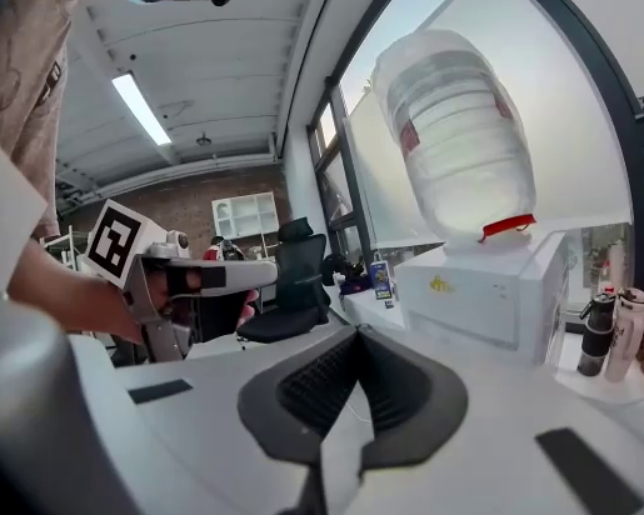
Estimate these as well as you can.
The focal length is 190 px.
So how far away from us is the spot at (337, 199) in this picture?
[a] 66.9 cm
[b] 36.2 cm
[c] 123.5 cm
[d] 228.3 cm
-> d
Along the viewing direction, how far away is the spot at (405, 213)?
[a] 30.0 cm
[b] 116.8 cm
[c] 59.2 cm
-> b
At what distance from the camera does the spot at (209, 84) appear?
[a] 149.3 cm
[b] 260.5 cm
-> a
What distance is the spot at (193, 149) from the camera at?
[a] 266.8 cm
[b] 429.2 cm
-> a
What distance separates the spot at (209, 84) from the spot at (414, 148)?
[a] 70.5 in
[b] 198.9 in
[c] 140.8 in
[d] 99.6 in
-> d
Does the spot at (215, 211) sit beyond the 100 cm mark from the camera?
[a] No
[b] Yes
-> b
